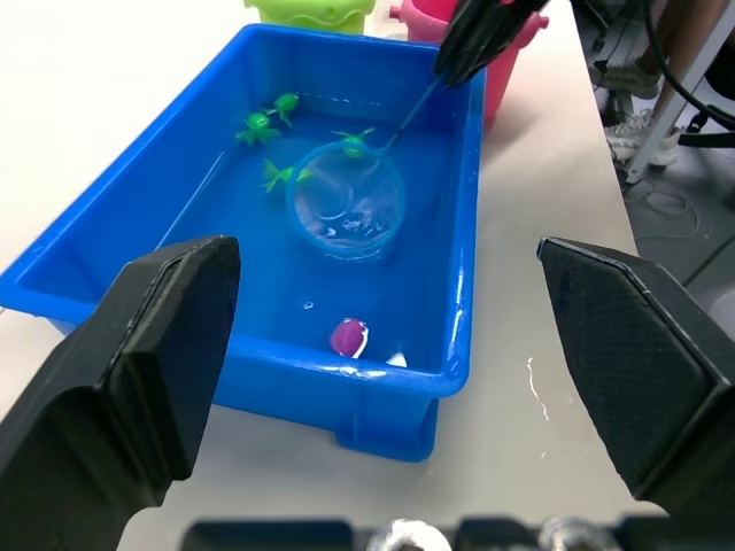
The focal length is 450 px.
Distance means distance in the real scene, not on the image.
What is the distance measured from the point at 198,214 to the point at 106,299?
0.759 feet

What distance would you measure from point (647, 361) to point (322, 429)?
0.548 ft

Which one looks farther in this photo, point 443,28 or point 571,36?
point 571,36

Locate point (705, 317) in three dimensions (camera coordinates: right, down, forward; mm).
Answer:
(48, 6, 63)

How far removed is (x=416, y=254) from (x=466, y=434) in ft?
0.339

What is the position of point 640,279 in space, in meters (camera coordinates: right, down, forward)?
(0.043, 0.001, 0.070)

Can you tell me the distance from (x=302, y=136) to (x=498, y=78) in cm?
15.8

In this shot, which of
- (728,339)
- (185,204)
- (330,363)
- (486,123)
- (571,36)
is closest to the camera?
(728,339)

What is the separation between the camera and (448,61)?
235mm

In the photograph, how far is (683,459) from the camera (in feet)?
0.200

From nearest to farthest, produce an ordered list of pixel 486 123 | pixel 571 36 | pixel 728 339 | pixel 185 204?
1. pixel 728 339
2. pixel 185 204
3. pixel 486 123
4. pixel 571 36

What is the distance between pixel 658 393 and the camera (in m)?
0.063

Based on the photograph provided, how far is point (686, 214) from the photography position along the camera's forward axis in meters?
1.311

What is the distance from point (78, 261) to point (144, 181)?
56 mm

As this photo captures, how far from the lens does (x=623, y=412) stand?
0.231ft

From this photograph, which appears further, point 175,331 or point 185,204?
point 185,204

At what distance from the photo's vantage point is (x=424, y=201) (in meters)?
0.293

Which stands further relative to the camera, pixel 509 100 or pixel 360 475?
pixel 509 100

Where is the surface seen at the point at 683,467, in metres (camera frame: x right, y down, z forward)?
(0.044, 0.027, 0.061)

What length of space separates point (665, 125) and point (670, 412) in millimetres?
1483

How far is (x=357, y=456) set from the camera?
0.202 m

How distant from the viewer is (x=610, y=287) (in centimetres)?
7.3

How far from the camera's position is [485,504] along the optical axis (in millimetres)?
186
